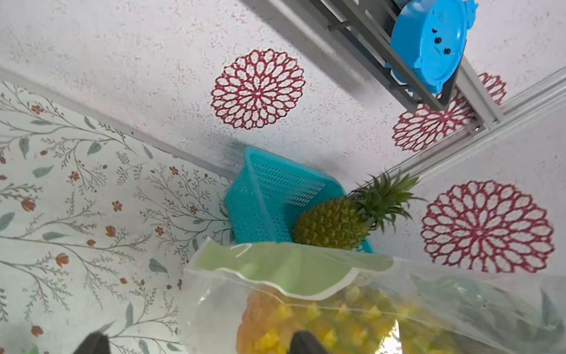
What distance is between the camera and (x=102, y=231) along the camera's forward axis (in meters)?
0.386

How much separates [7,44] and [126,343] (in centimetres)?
41.9

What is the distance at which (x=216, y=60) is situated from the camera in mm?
496

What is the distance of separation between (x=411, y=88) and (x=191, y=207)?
370 mm

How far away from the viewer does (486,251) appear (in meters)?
0.762

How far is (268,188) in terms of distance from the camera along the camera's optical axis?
715 mm

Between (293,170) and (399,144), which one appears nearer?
(293,170)

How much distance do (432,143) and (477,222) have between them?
174 millimetres

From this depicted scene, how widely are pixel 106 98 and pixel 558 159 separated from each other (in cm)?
83.4

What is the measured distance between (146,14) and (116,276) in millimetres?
336

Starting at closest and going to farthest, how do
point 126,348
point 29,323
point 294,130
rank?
point 29,323, point 126,348, point 294,130

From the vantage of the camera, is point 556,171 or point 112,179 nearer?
point 112,179

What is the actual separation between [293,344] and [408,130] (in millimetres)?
715

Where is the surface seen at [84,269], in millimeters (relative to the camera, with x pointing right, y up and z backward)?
(-238, -106, -344)

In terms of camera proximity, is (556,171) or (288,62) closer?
(288,62)

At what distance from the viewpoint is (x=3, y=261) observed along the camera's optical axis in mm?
282

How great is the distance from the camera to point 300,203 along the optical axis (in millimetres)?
837

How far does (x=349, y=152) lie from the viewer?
2.500 ft

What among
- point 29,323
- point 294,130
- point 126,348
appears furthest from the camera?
point 294,130

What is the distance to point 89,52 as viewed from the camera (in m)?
0.425

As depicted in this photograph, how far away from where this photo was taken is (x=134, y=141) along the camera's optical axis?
1.652ft

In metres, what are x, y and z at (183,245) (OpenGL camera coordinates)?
(-0.156, -0.101, -0.479)

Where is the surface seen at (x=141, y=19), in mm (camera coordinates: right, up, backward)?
(-199, 209, -414)
